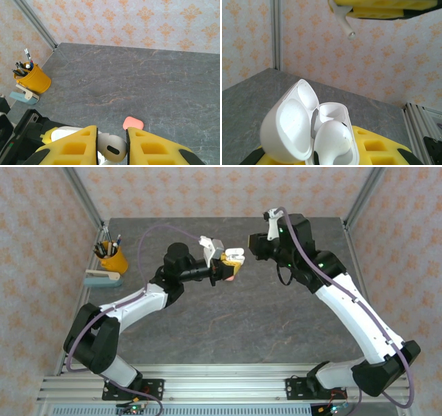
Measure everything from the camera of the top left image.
The picture puts the spot at pixel (x=25, y=108) at a depth of 61.9 centimetres.
The distance from the camera to the spot at pixel (x=100, y=56) is 66.9 centimetres.
Checking the table @ (x=170, y=85) against the spot at pixel (x=85, y=8), the one with less depth is the table @ (x=170, y=85).
The table @ (x=170, y=85) lies at a distance from the spot at pixel (x=25, y=108) of about 59.8 centimetres.
The picture puts the spot at pixel (x=139, y=4) at a depth of 46.7 centimetres.
The distance from the spot at pixel (x=161, y=88) to the spot at pixel (x=100, y=56) is 32.2 centimetres.
The distance from the camera to the spot at pixel (x=116, y=66) comes out to 60.3 centimetres.
The spot at pixel (x=116, y=66) lies at a distance from the spot at pixel (x=139, y=4) of about 24.8 centimetres.
